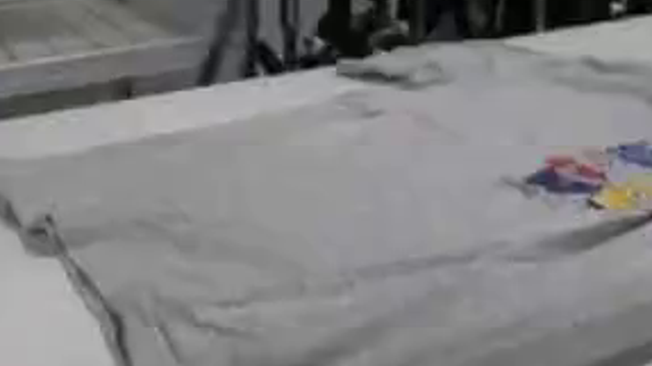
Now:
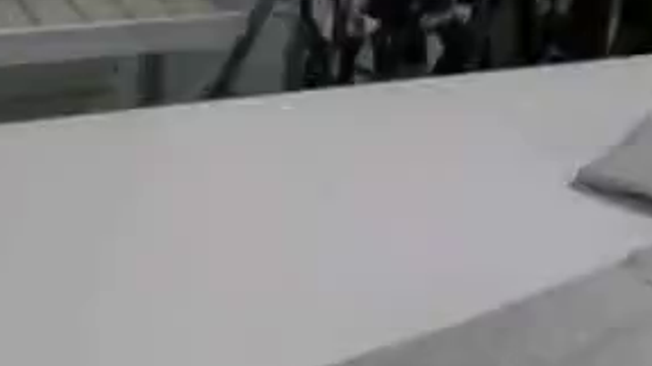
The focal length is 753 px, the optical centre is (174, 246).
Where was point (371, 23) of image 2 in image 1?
[320, 43]
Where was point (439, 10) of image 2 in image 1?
[381, 27]
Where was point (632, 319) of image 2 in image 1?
[500, 204]
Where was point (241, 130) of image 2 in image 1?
[193, 111]
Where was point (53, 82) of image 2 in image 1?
hidden
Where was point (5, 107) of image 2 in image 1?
out of view
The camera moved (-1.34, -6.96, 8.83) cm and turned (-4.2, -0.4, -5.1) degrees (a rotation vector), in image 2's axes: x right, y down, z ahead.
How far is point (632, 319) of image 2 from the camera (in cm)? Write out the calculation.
Match in image 1: (500, 204)
Lens distortion: small
Without the rotation = (500, 204) rotated by (4.2, 0.4, 5.1) degrees = (513, 178)
Shift in y = 178 - 319 = -141 px
Pixels from centre = 178 - 246 = -68 px
Depth = (focal length * move down - pixels from centre * move ahead) / shift = (753 * (-6.96) - (-68) * 8.83) / (-141) = (-5240.88 - (-600.44)) / (-141) = -4640.44 / (-141) = 32.9 cm
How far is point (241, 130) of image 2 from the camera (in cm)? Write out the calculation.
Match in image 1: (193, 111)
Lens distortion: small
Without the rotation = (193, 111) rotated by (4.2, 0.4, 5.1) degrees = (213, 56)
Shift in y = 56 - 130 = -74 px
Pixels from centre = 56 - 246 = -190 px
Depth = (focal length * move down - pixels from centre * move ahead) / shift = (753 * (-6.96) - (-190) * 8.83) / (-74) = (-5240.88 - (-1677.7)) / (-74) = -3563.18 / (-74) = 48.2 cm
